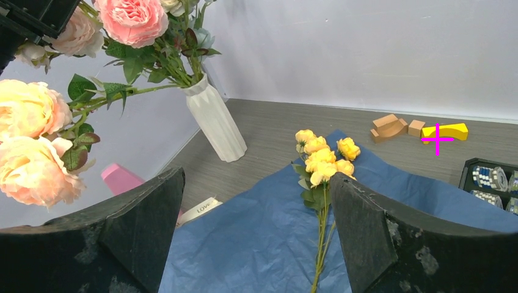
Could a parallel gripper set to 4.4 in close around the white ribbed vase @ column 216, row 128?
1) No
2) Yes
2) Yes
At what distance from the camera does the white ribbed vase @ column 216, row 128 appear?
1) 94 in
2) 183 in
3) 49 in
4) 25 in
4) 25 in
